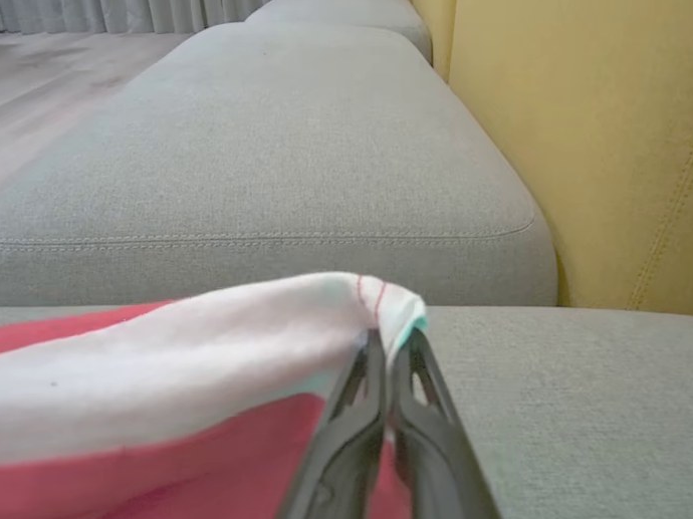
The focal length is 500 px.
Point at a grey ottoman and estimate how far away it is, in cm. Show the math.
Pixel: (286, 157)
Opposite edges: (30, 165), (507, 164)
Span in the image = sqrt((507 - 30)**2 + (165 - 164)**2) = 477 px
Actual span ~ 49.3 cm
Distance = focal length * actual span / span in the image = 500 * 49.3 / 477 = 51.7 cm
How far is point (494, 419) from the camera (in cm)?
21.3
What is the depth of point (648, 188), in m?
0.39
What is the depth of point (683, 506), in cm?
18.4
